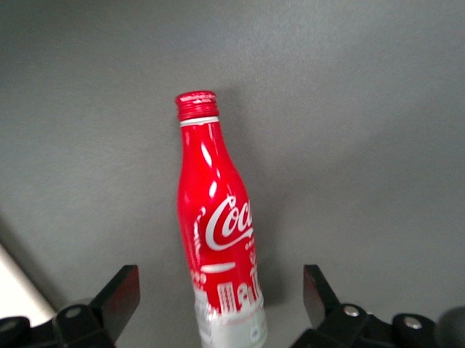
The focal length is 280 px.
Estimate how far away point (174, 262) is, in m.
0.235
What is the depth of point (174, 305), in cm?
24.1
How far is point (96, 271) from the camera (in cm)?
23.5
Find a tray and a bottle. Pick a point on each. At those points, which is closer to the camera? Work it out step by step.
Tray: at (15, 286), depth: about 23.2 cm
Bottle: at (217, 225), depth: about 17.8 cm
Depths: 17.8 < 23.2
Closer: bottle
